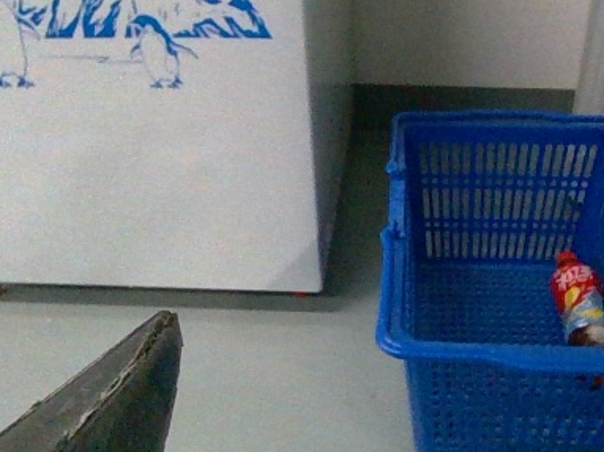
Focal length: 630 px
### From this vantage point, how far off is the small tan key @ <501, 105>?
Small tan key not visible.

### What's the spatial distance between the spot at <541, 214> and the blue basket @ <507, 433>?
Roughly 403 mm.

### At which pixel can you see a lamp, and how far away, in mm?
Not found.

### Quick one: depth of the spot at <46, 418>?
Roughly 80 mm.

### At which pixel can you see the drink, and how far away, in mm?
<581, 304>, 810 mm

